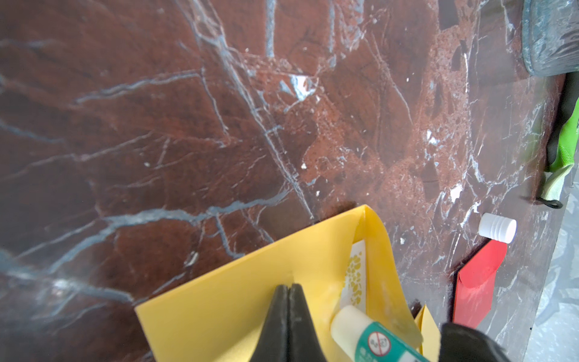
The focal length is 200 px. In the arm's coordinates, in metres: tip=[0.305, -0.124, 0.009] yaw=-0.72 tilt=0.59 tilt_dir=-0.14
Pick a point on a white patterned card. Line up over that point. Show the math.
White patterned card: pixel (355, 276)
Going straight down, the gripper lands at: (283, 288)
Gap right in the image ≈ 0.048 m
Gap up in the image ≈ -0.007 m, after correcting for the viewing angle (in raw pixels, the point is above the landing spot)
Image right, in the arm's axes = (cos(yaw), sin(yaw)) = (cos(-0.72), sin(-0.72)) = (0.752, -0.659)
Image up, in the arm's axes = (-sin(yaw), cos(yaw)) = (0.659, 0.752)
Move = gap right * image right + gap up * image up = 0.048 * (0.752, -0.659) + (-0.007) * (0.659, 0.752) = (0.031, -0.037) m
Goal = tip + move = (0.305, -0.124) + (0.031, -0.037) = (0.336, -0.161) m
Length of the move = sqrt(0.031^2 + (-0.037)^2) = 0.048 m
Already lined up (within 0.02 m)? 0.048 >= 0.02, so no
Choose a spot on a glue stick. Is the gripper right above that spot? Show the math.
Glue stick: pixel (370, 335)
Going straight down, the gripper lands at: (283, 288)
Gap right in the image ≈ 0.036 m
Gap up in the image ≈ -0.022 m
Image right, in the arm's axes = (cos(yaw), sin(yaw)) = (cos(-0.72), sin(-0.72)) = (0.752, -0.659)
Image up, in the arm's axes = (-sin(yaw), cos(yaw)) = (0.659, 0.752)
Move = gap right * image right + gap up * image up = 0.036 * (0.752, -0.659) + (-0.022) * (0.659, 0.752) = (0.013, -0.040) m
Goal = tip + move = (0.305, -0.124) + (0.013, -0.040) = (0.318, -0.164) m
Length of the move = sqrt(0.013^2 + (-0.040)^2) = 0.042 m
Lined up (within 0.02 m)? 0.042 >= 0.02, so no
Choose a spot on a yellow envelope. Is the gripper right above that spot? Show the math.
Yellow envelope: pixel (235, 307)
Going straight down, the gripper lands at: (283, 288)
Gap right in the image ≈ -0.024 m
Gap up in the image ≈ 0.002 m
Image right, in the arm's axes = (cos(yaw), sin(yaw)) = (cos(-0.72), sin(-0.72)) = (0.752, -0.659)
Image up, in the arm's axes = (-sin(yaw), cos(yaw)) = (0.659, 0.752)
Move = gap right * image right + gap up * image up = -0.024 * (0.752, -0.659) + 0.002 * (0.659, 0.752) = (-0.017, 0.017) m
Goal = tip + move = (0.305, -0.124) + (-0.017, 0.017) = (0.288, -0.107) m
Length of the move = sqrt((-0.017)^2 + 0.017^2) = 0.024 m
Lined up (within 0.02 m)? 0.024 >= 0.02, so no
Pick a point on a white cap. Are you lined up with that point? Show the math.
White cap: pixel (498, 227)
Going straight down, the gripper lands at: (283, 288)
Gap right in the image ≈ 0.235 m
Gap up in the image ≈ -0.012 m, after correcting for the viewing angle (in raw pixels, the point is above the landing spot)
Image right, in the arm's axes = (cos(yaw), sin(yaw)) = (cos(-0.72), sin(-0.72)) = (0.752, -0.659)
Image up, in the arm's axes = (-sin(yaw), cos(yaw)) = (0.659, 0.752)
Move = gap right * image right + gap up * image up = 0.235 * (0.752, -0.659) + (-0.012) * (0.659, 0.752) = (0.169, -0.164) m
Goal = tip + move = (0.305, -0.124) + (0.169, -0.164) = (0.474, -0.288) m
Length of the move = sqrt(0.169^2 + (-0.164)^2) = 0.235 m
Lined up (within 0.02 m)? 0.235 >= 0.02, so no
